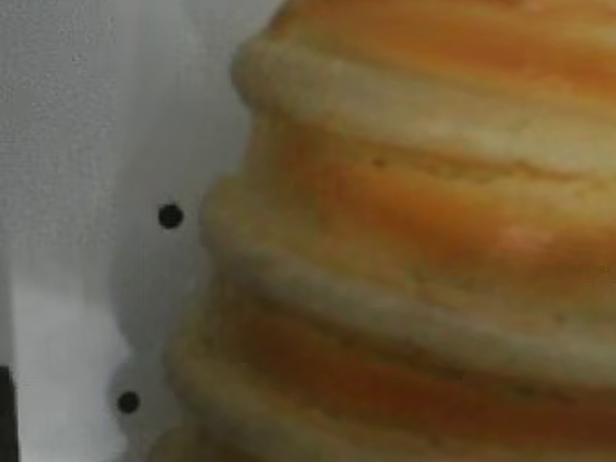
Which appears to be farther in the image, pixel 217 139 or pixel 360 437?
pixel 217 139

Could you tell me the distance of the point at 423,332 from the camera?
0.310 ft

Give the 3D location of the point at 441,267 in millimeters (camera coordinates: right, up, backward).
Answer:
(14, -4, -96)

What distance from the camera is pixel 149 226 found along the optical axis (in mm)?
134

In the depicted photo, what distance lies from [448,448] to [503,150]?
3.2 centimetres

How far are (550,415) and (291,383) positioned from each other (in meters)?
0.03

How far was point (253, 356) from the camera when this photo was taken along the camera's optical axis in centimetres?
10.4

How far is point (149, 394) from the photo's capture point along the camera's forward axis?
13.9 centimetres

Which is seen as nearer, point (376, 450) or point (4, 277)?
point (376, 450)

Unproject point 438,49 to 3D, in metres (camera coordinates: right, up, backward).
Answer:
(0.014, 0.019, -0.098)

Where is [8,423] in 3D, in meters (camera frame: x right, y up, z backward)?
(-0.038, -0.024, -0.120)

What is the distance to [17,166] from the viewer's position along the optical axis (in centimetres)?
13.2

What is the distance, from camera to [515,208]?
0.10 metres

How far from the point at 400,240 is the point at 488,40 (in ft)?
0.08

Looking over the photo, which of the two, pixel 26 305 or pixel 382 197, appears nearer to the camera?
pixel 382 197

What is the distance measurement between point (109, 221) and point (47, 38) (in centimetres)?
2.7

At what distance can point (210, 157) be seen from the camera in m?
0.13

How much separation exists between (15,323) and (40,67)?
0.122 ft

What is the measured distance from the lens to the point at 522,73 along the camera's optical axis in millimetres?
97

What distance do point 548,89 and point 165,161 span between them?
0.190ft

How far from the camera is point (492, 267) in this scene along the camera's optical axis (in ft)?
0.32
